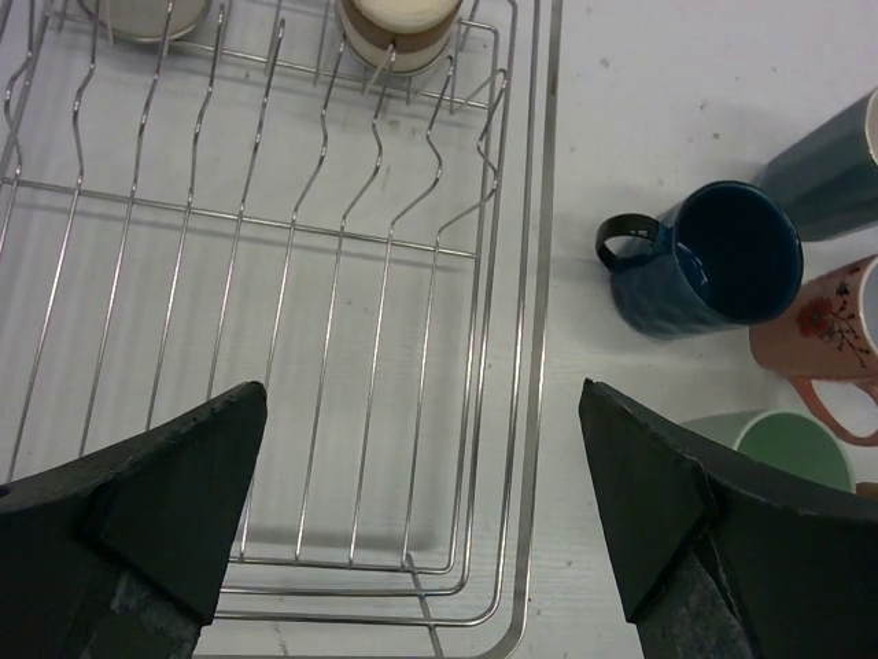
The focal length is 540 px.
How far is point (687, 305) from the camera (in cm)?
31.4
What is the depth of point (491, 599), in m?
0.336
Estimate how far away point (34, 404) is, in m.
0.302
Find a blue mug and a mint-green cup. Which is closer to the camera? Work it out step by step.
Blue mug: pixel (711, 267), depth ≈ 38.4 cm
Mint-green cup: pixel (788, 440), depth ≈ 30.5 cm
Comparison: 30.5 < 38.4
Answer: mint-green cup
